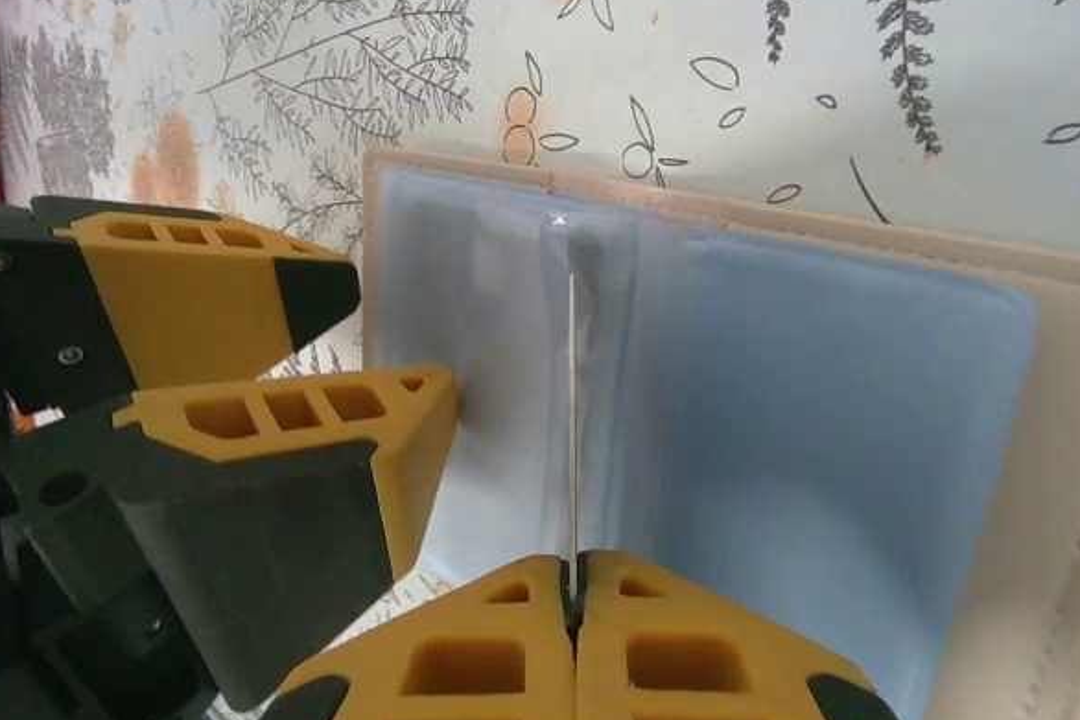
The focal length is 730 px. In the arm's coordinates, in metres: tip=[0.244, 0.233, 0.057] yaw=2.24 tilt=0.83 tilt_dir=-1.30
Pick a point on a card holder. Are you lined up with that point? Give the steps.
Card holder: at (846, 385)
Going straight down, the gripper lands at: (756, 495)
Offset right in the picture ~ 0.014 m
Offset up in the picture ~ 0.022 m
Picture right, in the arm's axes = (cos(yaw), sin(yaw)) = (cos(2.24), sin(2.24)) = (-0.620, 0.784)
Picture up, in the arm's axes = (-sin(yaw), cos(yaw)) = (-0.784, -0.620)
Move = offset right * picture right + offset up * picture up = 0.014 * (-0.620, 0.784) + 0.022 * (-0.784, -0.620) = (-0.026, -0.003) m
Goal = tip + move = (0.244, 0.233) + (-0.026, -0.003) = (0.218, 0.230) m
Length of the move = sqrt((-0.026)**2 + (-0.003)**2) = 0.026 m
Lined up (within 0.02 m)? 0.026 >= 0.02, so no
